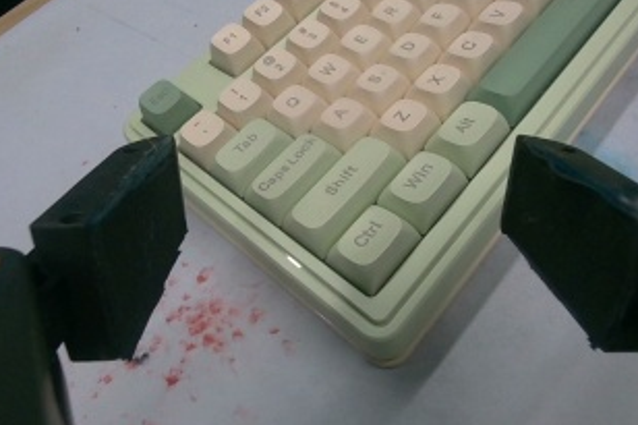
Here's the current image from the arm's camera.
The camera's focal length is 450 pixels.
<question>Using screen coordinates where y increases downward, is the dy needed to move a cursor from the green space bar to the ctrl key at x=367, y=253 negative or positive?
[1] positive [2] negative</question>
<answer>[1]</answer>
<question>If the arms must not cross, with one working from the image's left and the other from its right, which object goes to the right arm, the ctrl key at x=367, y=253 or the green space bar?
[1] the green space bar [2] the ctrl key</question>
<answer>[1]</answer>
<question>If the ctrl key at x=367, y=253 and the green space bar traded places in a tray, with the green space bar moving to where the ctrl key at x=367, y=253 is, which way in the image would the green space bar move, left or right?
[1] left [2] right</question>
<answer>[1]</answer>
